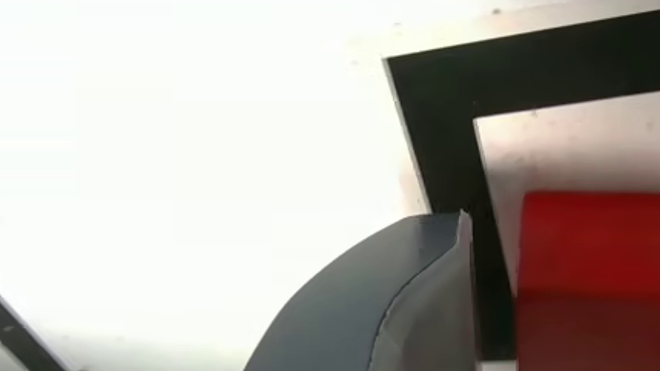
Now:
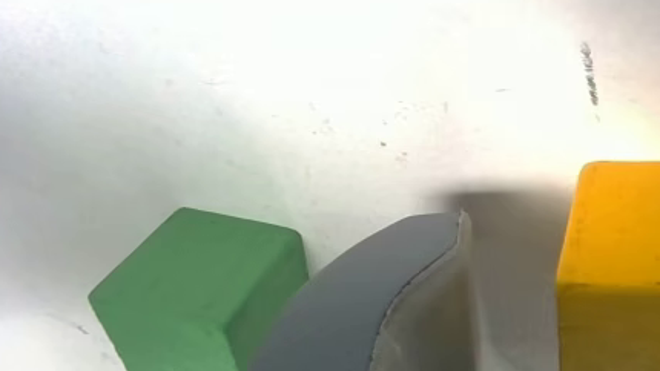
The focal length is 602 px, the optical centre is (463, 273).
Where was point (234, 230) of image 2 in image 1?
out of view
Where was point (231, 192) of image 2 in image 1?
out of view
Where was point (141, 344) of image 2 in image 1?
out of view
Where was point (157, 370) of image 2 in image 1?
out of view
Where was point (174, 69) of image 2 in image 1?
out of view
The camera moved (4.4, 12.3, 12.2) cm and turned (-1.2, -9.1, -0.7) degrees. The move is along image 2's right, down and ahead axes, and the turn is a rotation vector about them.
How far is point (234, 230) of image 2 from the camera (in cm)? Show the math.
Match in image 1: out of view, so can't triangulate
Estimated depth ≈ 17.1 cm
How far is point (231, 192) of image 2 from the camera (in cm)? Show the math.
Match in image 1: out of view, so can't triangulate
Estimated depth ≈ 16.9 cm
